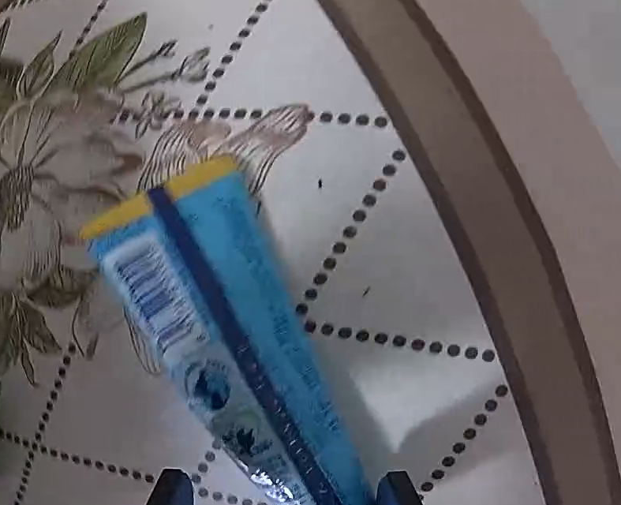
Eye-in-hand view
| depth at the spot at (x=56, y=379) | 14 cm |
| distance from camera to the spot at (x=394, y=301) | 12 cm |
| farther object (the spot at (x=50, y=330) | the spot at (x=557, y=192)) | The spot at (x=50, y=330) |
| the spot at (x=120, y=174) depth estimate | 14 cm |
